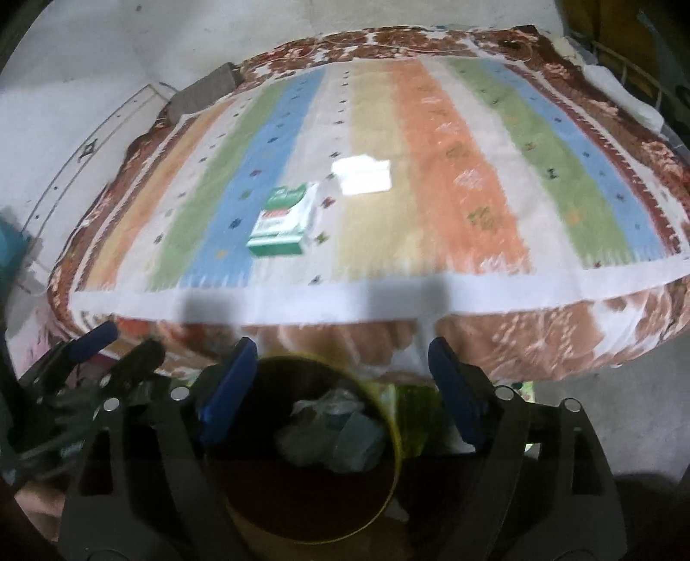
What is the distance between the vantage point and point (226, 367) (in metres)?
0.09

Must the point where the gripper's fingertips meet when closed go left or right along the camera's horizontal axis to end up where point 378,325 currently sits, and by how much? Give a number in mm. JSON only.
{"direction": "right", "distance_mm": 33}

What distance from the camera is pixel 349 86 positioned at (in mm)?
563

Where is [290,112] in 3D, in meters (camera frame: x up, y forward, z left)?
(0.389, 0.550, 0.125)

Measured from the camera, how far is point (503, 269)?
238mm

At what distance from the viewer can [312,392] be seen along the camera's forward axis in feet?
1.47

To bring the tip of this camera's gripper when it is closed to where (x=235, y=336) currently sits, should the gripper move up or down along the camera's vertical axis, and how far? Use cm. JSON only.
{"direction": "down", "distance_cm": 3.9}

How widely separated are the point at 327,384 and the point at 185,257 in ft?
1.02

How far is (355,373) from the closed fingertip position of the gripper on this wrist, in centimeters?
17.2

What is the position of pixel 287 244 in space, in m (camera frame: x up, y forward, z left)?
(0.032, 0.282, 0.059)

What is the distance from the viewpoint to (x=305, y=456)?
0.35 meters

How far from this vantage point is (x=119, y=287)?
1.213ft

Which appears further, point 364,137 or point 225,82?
point 225,82

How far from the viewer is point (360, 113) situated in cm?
46.2

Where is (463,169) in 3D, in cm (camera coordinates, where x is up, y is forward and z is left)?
(14.6, 32.5, -17.0)

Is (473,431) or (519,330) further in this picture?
(519,330)

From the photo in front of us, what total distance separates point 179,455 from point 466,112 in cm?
57.7

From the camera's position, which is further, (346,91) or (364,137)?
(346,91)

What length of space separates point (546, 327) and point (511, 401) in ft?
0.69

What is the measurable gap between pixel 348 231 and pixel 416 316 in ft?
0.41

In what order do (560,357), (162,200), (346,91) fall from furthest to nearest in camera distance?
(346,91) → (162,200) → (560,357)

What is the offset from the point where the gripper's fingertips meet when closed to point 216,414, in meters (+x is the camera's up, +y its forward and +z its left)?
(-0.009, -0.060, 0.041)

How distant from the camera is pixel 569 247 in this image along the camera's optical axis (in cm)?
22.5

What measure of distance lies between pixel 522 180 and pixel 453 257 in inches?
7.21

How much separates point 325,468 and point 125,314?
42.2cm

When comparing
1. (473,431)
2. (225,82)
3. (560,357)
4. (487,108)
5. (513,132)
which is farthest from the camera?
(225,82)

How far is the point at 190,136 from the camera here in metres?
0.69
